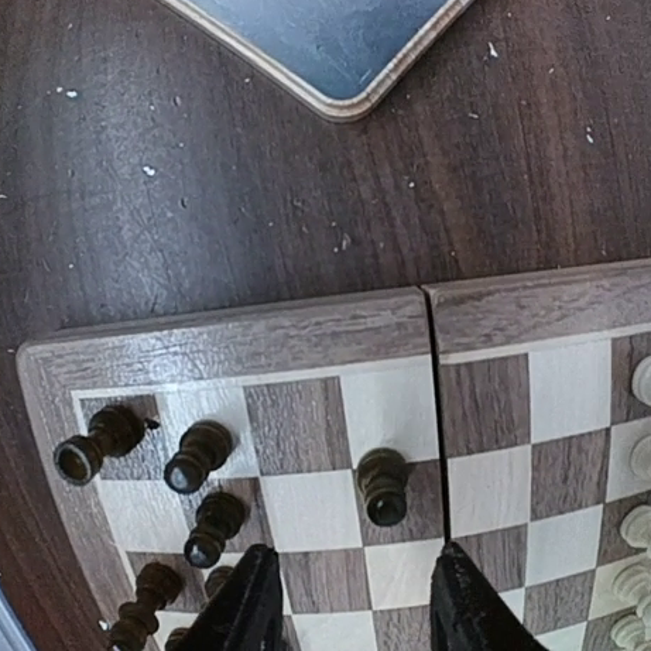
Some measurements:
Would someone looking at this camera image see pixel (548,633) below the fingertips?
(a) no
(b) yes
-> b
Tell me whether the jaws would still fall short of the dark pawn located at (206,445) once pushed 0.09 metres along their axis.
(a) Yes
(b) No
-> b
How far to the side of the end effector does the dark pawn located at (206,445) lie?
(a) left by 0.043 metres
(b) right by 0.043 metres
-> a
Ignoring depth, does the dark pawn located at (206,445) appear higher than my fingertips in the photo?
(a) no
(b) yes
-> b
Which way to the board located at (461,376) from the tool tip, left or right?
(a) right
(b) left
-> a
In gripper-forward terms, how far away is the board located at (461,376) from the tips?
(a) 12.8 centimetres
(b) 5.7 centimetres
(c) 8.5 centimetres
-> b
